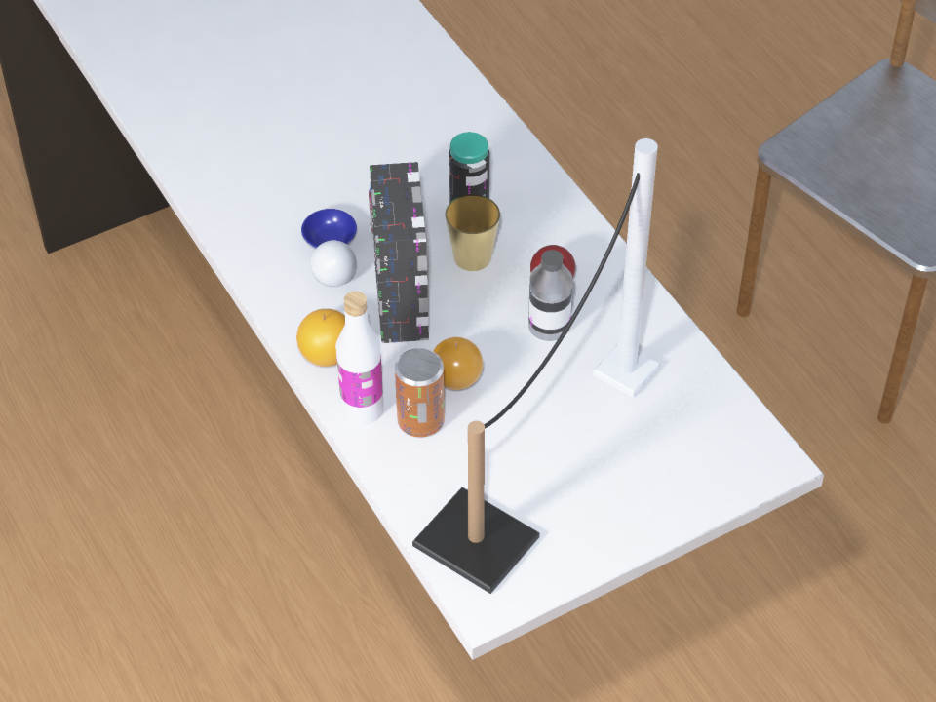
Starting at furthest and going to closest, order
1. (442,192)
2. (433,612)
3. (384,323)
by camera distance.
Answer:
(433,612), (442,192), (384,323)

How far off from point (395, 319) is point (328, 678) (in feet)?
3.297

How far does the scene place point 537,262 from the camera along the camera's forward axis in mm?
2934

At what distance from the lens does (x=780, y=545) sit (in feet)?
12.520

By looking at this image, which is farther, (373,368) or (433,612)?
(433,612)

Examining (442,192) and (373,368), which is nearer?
(373,368)

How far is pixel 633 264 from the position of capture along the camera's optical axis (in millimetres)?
2677

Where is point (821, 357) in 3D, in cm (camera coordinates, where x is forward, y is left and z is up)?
(411.2, -72.1, -1.3)

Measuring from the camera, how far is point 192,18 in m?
3.364

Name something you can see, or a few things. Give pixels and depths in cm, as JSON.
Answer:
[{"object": "cup", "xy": [472, 230], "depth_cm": 301.2}, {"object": "ball", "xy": [333, 262], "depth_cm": 293.0}]

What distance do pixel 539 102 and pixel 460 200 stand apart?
1.675m

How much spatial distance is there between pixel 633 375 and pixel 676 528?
0.257 m

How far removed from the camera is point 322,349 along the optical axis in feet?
9.277

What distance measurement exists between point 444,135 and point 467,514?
743 millimetres

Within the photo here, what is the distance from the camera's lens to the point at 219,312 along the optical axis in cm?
419.4

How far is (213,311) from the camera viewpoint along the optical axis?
4196 mm

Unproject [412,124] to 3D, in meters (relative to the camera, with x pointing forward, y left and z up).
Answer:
(3.199, 0.087, 0.360)

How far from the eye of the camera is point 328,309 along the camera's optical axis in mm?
2856
